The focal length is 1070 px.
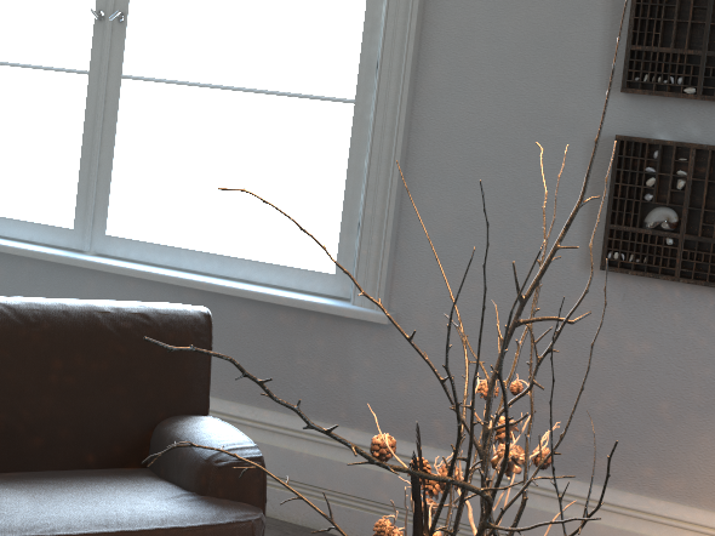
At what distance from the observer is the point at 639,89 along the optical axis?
3148 millimetres

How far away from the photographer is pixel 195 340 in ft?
10.2

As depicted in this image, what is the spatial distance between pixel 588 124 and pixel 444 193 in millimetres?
527

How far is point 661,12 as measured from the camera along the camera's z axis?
3.14 m

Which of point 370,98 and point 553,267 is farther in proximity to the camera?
point 370,98

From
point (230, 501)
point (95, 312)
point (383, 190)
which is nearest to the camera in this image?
point (230, 501)

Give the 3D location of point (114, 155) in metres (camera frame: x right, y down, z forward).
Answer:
(-0.91, -0.42, 4.11)

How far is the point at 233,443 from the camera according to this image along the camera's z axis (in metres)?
2.73

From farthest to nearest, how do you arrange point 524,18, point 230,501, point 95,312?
point 524,18
point 95,312
point 230,501

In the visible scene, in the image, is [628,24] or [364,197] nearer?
[628,24]

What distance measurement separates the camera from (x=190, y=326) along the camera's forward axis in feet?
10.2

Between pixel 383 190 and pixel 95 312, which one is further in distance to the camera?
pixel 383 190

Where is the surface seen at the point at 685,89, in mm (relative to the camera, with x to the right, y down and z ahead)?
(968, -528, 3090)

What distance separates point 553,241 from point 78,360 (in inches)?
57.1

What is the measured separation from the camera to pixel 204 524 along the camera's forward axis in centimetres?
248

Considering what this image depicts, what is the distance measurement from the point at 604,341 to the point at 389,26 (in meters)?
1.24

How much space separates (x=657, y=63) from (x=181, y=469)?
176 centimetres

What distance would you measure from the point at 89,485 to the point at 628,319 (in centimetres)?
162

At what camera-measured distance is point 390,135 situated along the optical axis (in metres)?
3.55

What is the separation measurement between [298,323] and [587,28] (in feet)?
4.59

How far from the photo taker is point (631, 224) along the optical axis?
3175 millimetres

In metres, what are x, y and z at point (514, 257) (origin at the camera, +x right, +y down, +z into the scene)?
(0.50, -0.03, 3.41)

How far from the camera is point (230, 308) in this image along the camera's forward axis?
153 inches
